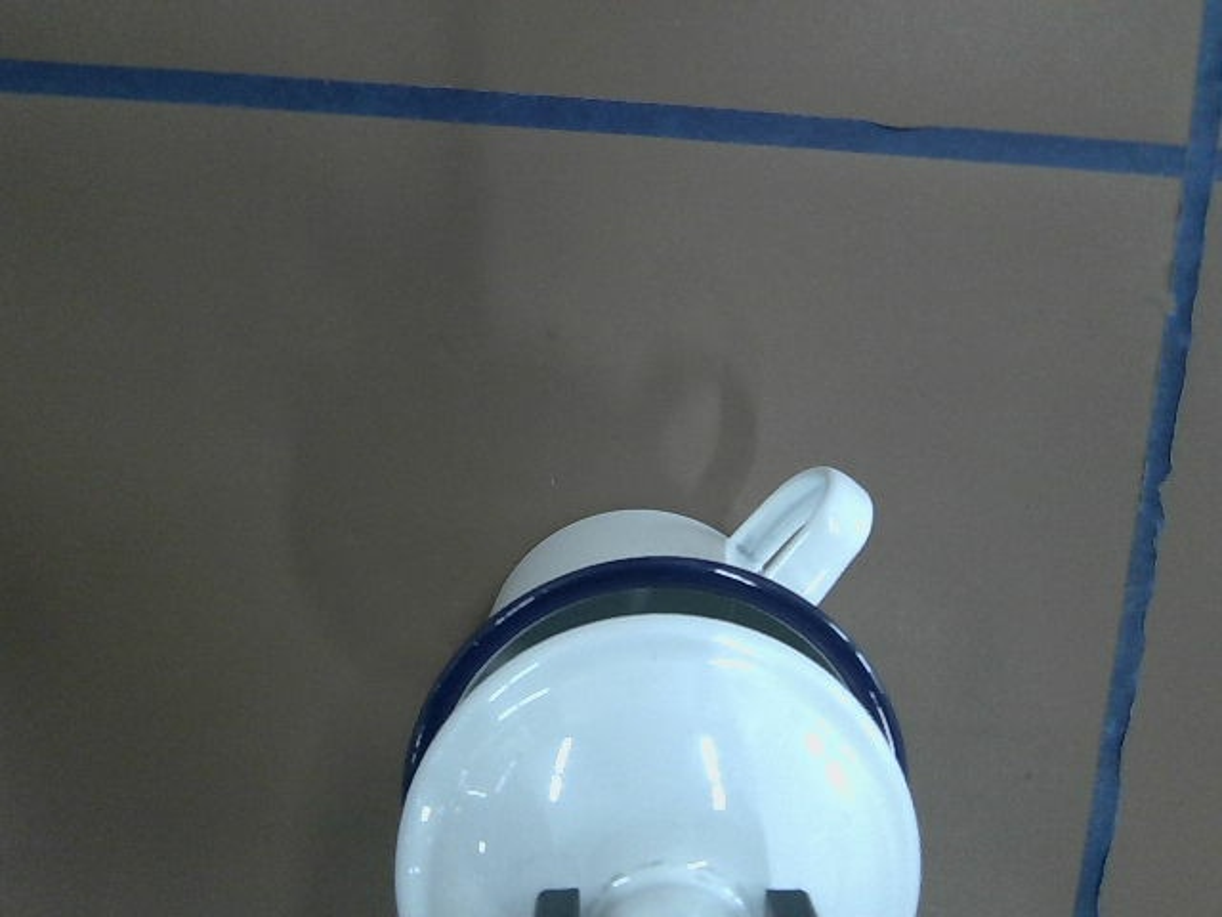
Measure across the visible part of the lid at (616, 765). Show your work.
Physical span: about 9.0 cm
Edge pixels: (419, 765), (898, 765)
Span in pixels = 898 - 419 = 479 px
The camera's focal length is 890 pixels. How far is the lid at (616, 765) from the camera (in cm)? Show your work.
Distance from the camera = focal length * physical span / span in pixels = 890 * 9.0 / 479 = 16.7 cm
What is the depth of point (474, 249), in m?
0.27
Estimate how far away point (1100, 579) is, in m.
0.29
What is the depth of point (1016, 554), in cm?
28.7
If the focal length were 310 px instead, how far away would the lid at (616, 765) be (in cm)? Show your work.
Distance from the camera = focal length * physical span / span in pixels = 310 * 9.0 / 479 = 5.8 cm
